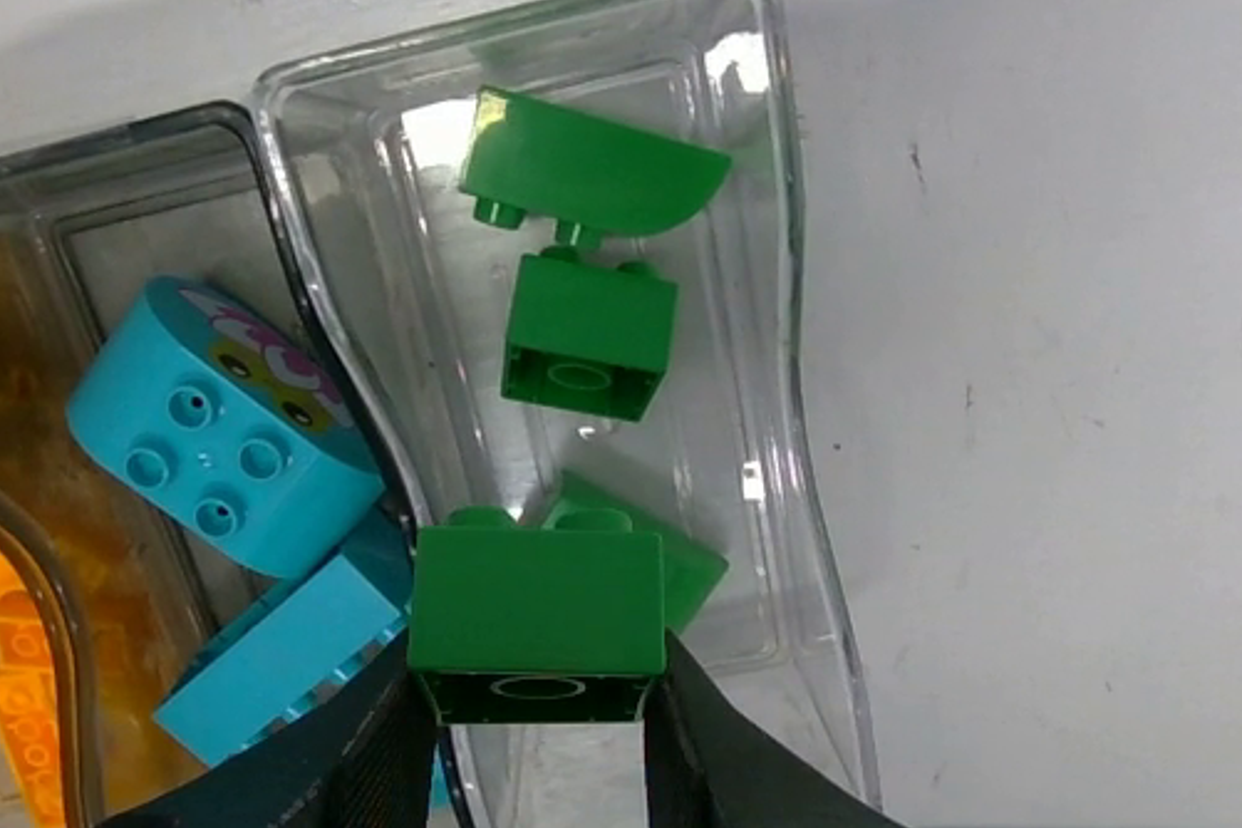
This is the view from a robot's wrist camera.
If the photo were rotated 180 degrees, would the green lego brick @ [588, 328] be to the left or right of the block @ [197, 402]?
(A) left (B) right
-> A
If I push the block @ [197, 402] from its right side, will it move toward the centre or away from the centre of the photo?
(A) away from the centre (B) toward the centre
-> A
